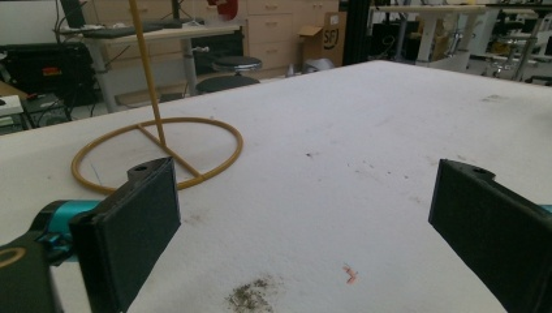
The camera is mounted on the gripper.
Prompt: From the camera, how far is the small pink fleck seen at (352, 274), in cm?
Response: approx. 15.2 cm

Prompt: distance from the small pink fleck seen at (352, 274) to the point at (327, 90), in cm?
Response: approx. 36.1 cm

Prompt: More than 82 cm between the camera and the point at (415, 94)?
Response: no

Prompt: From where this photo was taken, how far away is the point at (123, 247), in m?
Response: approx. 0.064 m

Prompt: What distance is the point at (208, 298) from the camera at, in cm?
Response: approx. 14.0 cm

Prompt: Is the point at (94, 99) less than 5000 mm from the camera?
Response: yes

